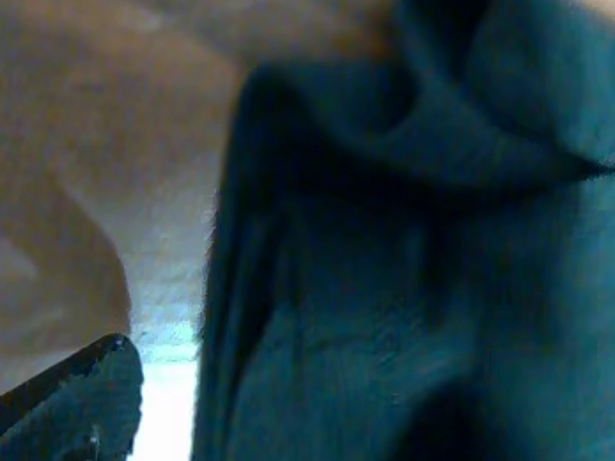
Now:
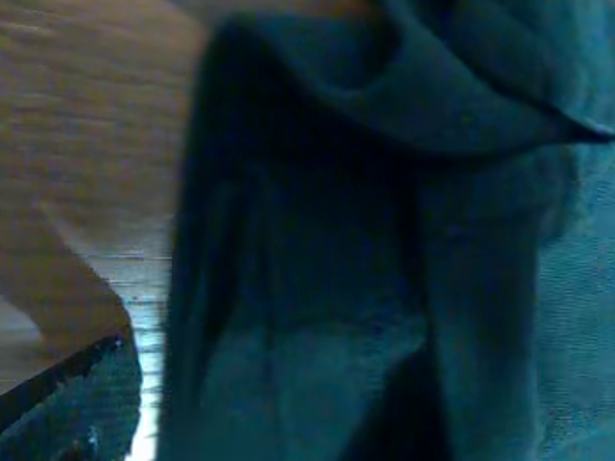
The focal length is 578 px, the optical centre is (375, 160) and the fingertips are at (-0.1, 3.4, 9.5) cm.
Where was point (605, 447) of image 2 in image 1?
out of view
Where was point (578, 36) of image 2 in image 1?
[585, 77]
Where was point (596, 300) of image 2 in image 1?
[604, 320]
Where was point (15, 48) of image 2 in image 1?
[73, 94]
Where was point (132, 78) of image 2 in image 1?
[174, 118]
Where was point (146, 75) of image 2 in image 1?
[187, 114]
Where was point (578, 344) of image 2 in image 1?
[589, 361]
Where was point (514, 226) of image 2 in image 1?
[527, 252]
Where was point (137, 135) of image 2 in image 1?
[179, 167]
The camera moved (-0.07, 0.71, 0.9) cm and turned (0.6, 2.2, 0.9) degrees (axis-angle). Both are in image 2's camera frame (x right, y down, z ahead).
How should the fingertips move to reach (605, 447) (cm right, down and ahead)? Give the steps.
Match in image 1: out of view, so can't triangulate
Estimated depth ≈ 15.2 cm
Right of the camera = (x − centre x) × depth / focal length = (605 − 375) × 15.2 / 578 = 6.0 cm
Down from the camera = (y − centre y) × depth / focal length = (447 − 160) × 15.2 / 578 = 7.5 cm
From the fingertips = (right, down, depth) − fingertips = (6.0, 7.5, 15.2) − (-0.1, 3.4, 9.5) = (6.1, 4.1, 5.7) cm
Between the fingers? no
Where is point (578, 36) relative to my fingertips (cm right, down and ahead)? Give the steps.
Match in image 1: (585, 77)
Lens distortion: small
Without the rotation = (585, 77) rotated by (-0.6, -2.2, -0.9) degrees = (559, 81)
Parallax in y = 81 − 36 = 45 px
Pixels from centre = 81 − 160 = -79 px
Depth = (focal length × move down − pixels from centre × move ahead) / parallax = (578 × 0.71 − (-79) × 0.9) / 45 = (410.38 − (-71.1)) / 45 = 481.48 / 45 = 10.7 cm
Right of the camera = (x − centre x) × depth / focal length = (578 − 375) × 10.7 / 578 = 3.8 cm
Down from the camera = (y − centre y) × depth / focal length = (36 − 160) × 10.7 / 578 = -2.3 cm
From the fingertips = (right, down, depth) − fingertips = (3.8, -2.3, 10.7) − (-0.1, 3.4, 9.5) = (3.9, -5.7, 1.2) cm
Between the fingers? no
